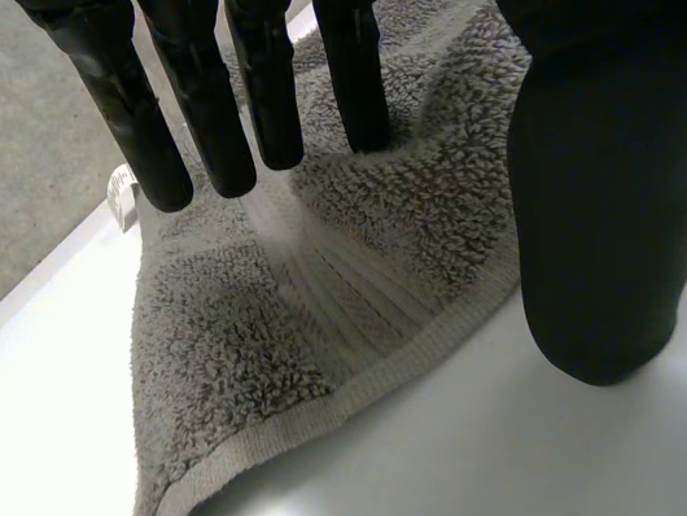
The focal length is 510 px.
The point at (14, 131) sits 21.9 in from the camera.
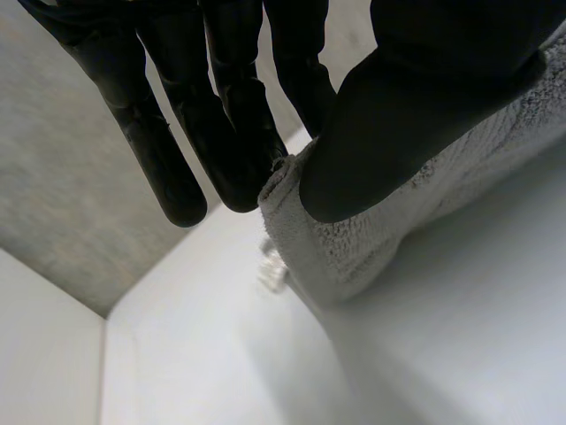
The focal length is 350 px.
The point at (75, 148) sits 22.6 in from the camera.
